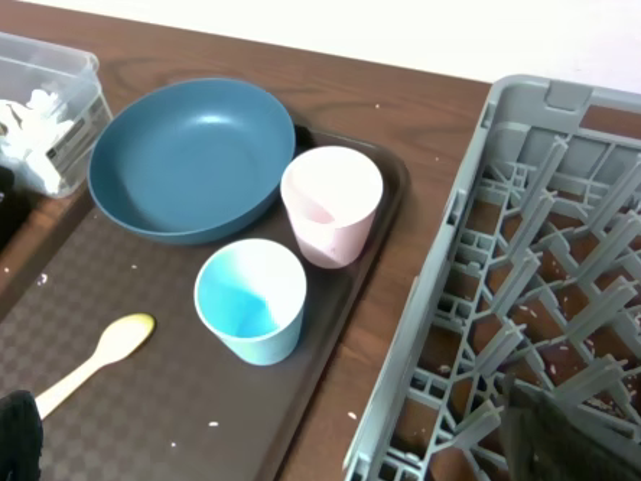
### Which direction, left or right, do you sweep the cup to get it farther from the gripper, as the camera sees it?
A: right
B: left
A

### If you read the photo like a line of Hebrew text, does the brown tray at column 139, row 460 come after or before the middle?
A: before
B: after
B

